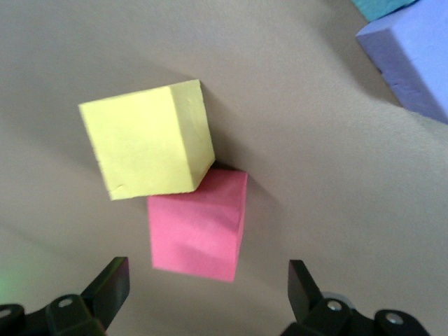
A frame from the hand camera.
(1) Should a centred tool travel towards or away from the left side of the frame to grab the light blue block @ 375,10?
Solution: away from
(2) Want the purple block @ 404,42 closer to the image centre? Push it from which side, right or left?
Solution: right
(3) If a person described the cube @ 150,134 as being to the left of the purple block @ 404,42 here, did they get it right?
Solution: yes
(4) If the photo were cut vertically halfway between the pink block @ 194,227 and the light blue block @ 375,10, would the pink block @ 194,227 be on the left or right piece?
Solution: left
